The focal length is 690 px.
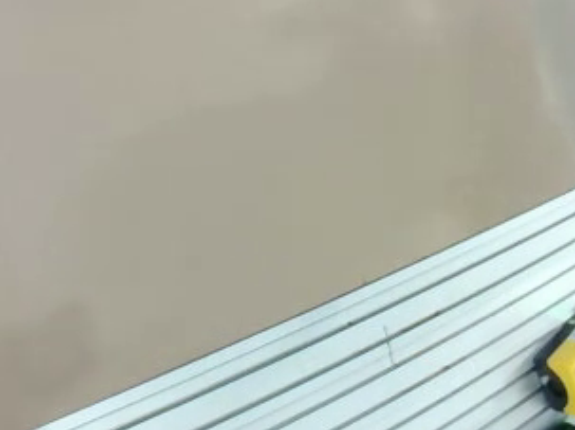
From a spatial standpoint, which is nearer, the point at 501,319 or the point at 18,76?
the point at 18,76

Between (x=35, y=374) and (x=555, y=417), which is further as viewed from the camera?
(x=555, y=417)

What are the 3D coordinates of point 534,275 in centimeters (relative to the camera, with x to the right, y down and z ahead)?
(28.4, 6.3, 75.4)

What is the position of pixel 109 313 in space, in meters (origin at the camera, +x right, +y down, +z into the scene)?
(-0.098, 0.054, 0.368)

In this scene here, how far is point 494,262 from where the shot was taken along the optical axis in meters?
0.718

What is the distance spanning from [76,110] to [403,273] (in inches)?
15.28

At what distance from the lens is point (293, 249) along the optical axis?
0.428 m

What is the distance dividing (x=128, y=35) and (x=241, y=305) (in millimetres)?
173

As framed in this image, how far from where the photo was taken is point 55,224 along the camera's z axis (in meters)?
0.352

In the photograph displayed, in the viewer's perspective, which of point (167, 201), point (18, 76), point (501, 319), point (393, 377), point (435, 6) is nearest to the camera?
point (18, 76)

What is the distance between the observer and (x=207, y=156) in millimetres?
397

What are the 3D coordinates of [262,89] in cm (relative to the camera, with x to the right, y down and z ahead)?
(-1.4, -7.6, 41.5)

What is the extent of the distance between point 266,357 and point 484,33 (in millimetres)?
323

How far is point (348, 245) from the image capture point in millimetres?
449

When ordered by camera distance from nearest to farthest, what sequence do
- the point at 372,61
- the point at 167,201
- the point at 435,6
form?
the point at 167,201, the point at 372,61, the point at 435,6

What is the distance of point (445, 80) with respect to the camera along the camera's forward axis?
491 mm

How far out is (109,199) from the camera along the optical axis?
36.7cm

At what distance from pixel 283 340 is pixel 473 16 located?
0.312m

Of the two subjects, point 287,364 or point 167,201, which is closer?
point 167,201

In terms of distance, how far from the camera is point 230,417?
0.564 m

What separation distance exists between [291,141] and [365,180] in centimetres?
6.2

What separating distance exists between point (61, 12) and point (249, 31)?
11.5 centimetres

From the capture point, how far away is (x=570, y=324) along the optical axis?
2.601 ft
